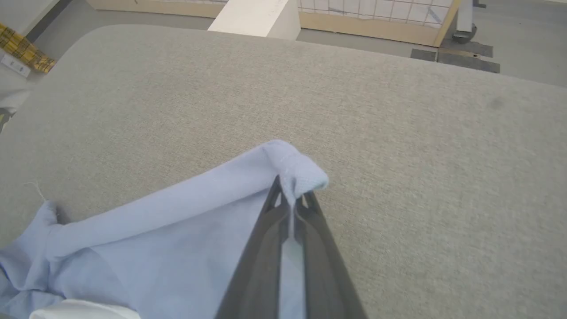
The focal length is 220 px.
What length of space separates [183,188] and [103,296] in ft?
0.461

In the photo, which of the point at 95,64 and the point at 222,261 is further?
the point at 95,64

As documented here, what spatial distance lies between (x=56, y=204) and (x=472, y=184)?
1.467 ft

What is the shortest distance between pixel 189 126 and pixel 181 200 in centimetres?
11.9

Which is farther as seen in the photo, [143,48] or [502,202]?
[143,48]

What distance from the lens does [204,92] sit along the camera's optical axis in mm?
276

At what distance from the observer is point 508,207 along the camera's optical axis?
0.564 feet

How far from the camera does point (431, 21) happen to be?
0.603 m

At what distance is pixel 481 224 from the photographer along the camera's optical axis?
0.170 meters

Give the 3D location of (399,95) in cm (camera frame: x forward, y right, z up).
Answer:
(23.3, 12.4, 6.7)

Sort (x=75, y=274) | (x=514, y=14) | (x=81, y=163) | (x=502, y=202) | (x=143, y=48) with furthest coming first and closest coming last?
1. (x=514, y=14)
2. (x=143, y=48)
3. (x=81, y=163)
4. (x=75, y=274)
5. (x=502, y=202)

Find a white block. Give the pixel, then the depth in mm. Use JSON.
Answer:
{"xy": [257, 17], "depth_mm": 676}

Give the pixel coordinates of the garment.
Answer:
(297, 170)

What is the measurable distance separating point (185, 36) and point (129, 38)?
12.5cm

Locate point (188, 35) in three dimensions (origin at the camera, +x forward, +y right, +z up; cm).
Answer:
(34.3, -15.2, 19.6)

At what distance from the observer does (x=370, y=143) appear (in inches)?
8.38

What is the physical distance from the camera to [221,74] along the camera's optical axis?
0.940 ft

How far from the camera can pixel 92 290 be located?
7.77 inches

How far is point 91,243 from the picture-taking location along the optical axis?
7.50 inches
